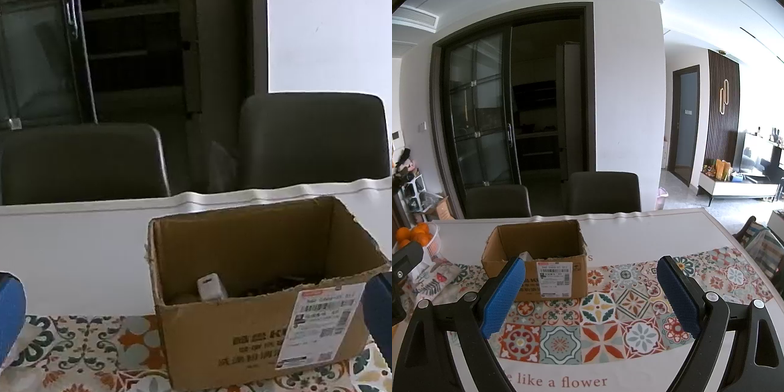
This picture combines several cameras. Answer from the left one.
Operator: depth of pixel column 236, row 187
Robot: 1.007 m
Operator: What depth would a depth sensor at the camera report for pixel column 346, row 361?
Robot: 0.458 m
Operator: At what distance from the camera does the white table at column 78, row 247 appear?
Robot: 0.683 m
Operator: From the camera's point of view, which is nearer: pixel column 202, row 123 or the open cardboard box at column 265, row 307?
Robot: the open cardboard box at column 265, row 307
Operator: Ranking pixel column 246, row 154 and pixel column 139, row 6 by distance from the camera, which comes out farther?
Robot: pixel column 139, row 6
